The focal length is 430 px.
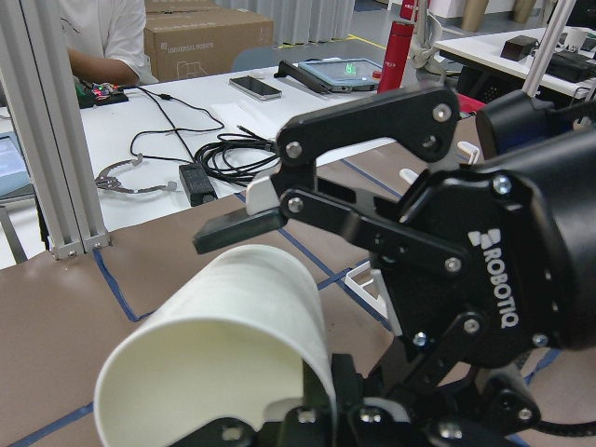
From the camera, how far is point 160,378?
175mm

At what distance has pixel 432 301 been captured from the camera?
160 mm

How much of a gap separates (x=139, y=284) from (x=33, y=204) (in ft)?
1.138

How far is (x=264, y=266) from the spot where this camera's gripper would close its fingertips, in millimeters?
53

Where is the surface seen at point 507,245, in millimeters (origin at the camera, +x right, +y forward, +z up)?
(72, 149, -7)

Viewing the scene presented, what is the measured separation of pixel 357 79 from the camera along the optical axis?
1.348 meters

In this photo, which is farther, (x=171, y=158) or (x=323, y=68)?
(x=323, y=68)

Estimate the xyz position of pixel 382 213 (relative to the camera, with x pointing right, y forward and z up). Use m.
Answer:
(0.031, 0.165, 0.004)

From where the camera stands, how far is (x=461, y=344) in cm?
15.7

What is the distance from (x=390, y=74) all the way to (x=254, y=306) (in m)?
1.243

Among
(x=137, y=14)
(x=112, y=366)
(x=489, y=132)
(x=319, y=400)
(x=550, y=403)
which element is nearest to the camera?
(x=319, y=400)

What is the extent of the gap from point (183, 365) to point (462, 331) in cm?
11.4

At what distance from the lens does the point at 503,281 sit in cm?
15.3

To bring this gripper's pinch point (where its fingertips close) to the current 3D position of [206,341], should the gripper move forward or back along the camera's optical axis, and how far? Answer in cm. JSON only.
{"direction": "forward", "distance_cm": 3.4}

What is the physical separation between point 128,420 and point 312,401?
0.080 m

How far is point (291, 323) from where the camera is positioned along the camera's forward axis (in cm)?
14.3

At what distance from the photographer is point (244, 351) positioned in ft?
0.666

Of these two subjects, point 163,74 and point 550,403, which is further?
point 163,74

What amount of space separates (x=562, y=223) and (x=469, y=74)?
81.97 inches

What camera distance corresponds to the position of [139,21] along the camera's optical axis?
141.9cm

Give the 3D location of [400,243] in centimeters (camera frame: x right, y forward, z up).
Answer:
(3.5, 15.1, -0.6)

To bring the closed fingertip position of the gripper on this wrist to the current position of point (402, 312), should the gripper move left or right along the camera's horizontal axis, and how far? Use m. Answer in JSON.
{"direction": "right", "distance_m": 0.026}

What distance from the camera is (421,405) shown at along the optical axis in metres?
0.178

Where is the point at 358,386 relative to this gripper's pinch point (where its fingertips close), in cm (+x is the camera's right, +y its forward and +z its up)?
(0.6, -2.7, 0.8)

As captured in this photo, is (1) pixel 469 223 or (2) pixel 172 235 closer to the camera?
(1) pixel 469 223

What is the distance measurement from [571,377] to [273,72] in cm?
121.7

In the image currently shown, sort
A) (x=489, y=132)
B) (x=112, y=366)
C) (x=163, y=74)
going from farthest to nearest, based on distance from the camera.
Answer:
1. (x=163, y=74)
2. (x=489, y=132)
3. (x=112, y=366)
